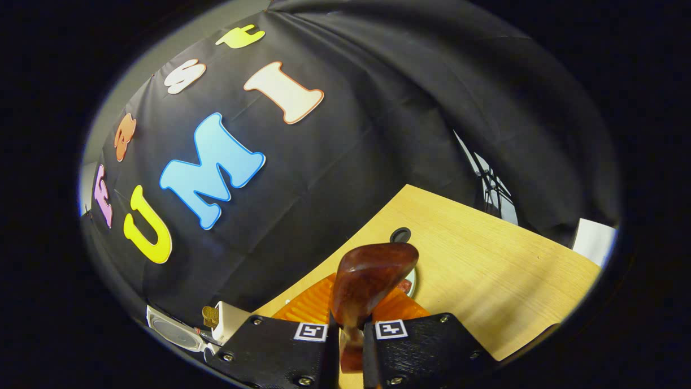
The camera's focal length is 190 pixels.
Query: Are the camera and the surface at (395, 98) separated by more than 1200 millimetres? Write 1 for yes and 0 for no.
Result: 0
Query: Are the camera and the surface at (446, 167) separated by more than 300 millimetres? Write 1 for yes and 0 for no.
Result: 1
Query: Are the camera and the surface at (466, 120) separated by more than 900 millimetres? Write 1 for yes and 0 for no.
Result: 0
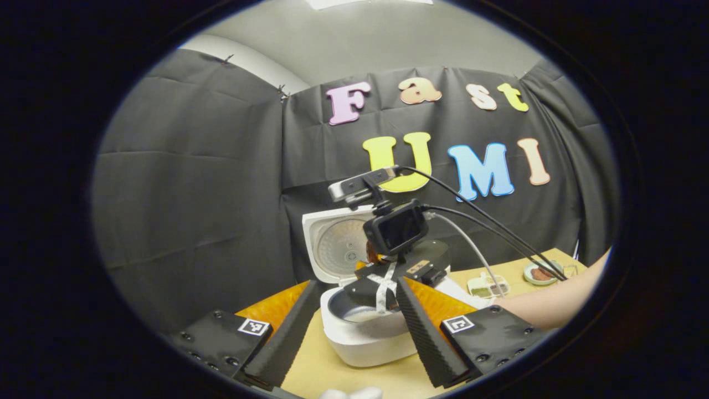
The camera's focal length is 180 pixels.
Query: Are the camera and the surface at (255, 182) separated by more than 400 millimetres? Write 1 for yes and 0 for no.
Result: 1
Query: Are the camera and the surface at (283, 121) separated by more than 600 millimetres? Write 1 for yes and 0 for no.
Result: 1
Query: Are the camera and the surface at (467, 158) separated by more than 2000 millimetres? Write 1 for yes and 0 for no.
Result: 0
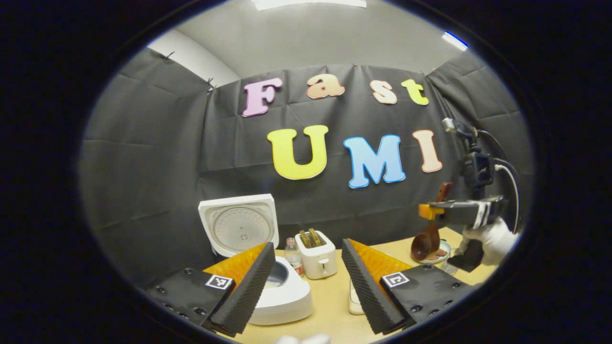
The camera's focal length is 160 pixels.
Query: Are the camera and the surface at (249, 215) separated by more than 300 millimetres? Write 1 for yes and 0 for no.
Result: 1
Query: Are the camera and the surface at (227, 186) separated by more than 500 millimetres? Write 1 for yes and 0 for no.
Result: 1
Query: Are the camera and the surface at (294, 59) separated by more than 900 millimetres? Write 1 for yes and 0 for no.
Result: 1
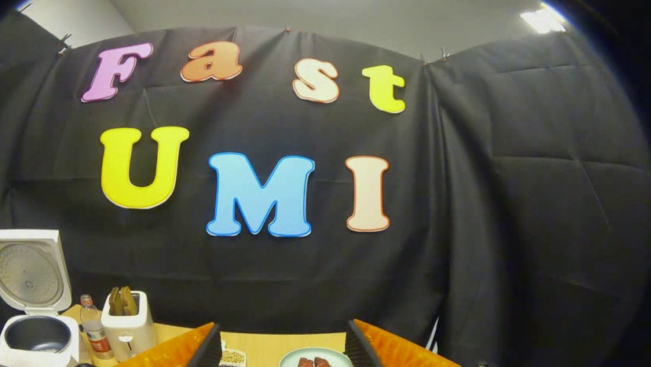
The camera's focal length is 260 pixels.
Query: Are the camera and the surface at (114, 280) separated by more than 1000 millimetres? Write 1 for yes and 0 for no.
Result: 0
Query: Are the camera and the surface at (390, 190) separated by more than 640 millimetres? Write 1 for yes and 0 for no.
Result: 1
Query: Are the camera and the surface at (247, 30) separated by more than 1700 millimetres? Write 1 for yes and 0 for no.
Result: 0
